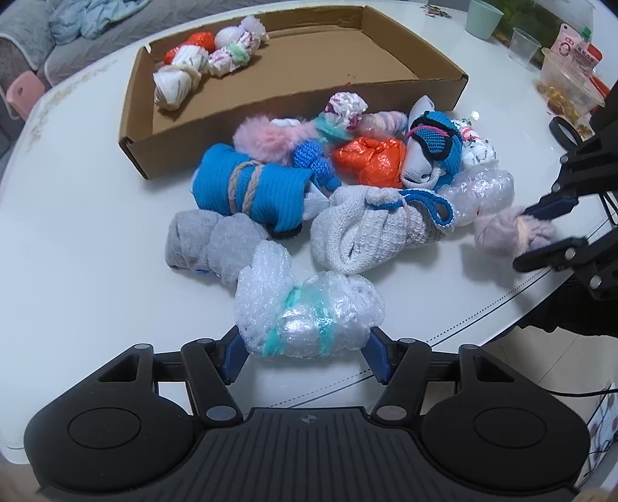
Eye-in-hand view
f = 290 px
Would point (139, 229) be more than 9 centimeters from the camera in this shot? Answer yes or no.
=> yes
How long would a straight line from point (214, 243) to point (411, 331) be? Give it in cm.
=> about 13.6 centimeters
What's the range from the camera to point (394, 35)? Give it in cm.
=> about 27.1 centimeters
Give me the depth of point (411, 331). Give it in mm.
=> about 175 millimeters
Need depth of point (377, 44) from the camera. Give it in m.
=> about 0.302 meters
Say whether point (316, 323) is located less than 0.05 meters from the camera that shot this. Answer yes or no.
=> no
